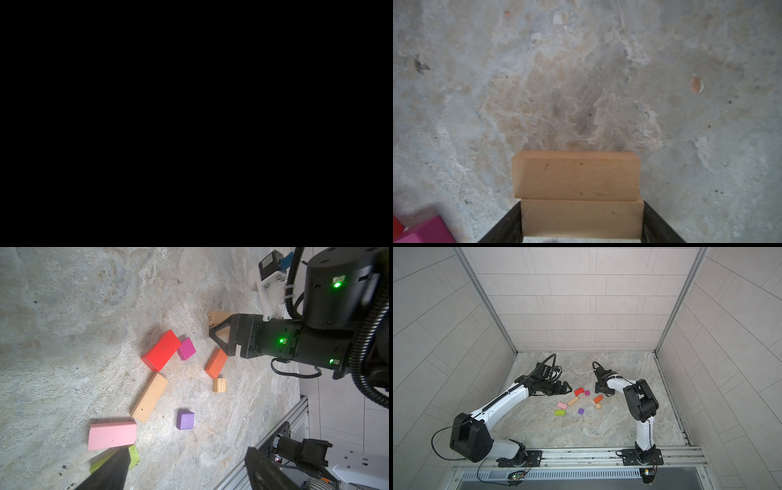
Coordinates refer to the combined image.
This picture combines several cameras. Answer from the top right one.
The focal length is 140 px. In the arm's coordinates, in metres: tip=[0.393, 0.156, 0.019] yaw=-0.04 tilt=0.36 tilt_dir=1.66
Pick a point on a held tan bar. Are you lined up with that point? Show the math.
Held tan bar: pixel (582, 219)
Where the gripper would land: (579, 208)
Offset right in the image ≈ 0.003 m
Offset up in the image ≈ 0.002 m
Image right, in the arm's axes = (cos(yaw), sin(yaw)) = (cos(-0.04), sin(-0.04)) = (0.999, -0.040)
Image up, in the arm's axes = (-sin(yaw), cos(yaw)) = (0.040, 0.999)
Move = offset right · image right + offset up · image up = 0.003 · (0.999, -0.040) + 0.002 · (0.040, 0.999) = (0.003, 0.002) m
New position = tip + move = (0.393, 0.156) + (0.003, 0.002) = (0.396, 0.158) m
Length of the move = √(0.003² + 0.002²) = 0.004 m
Lined up (within 0.02 m)? 0.004 < 0.02, so yes
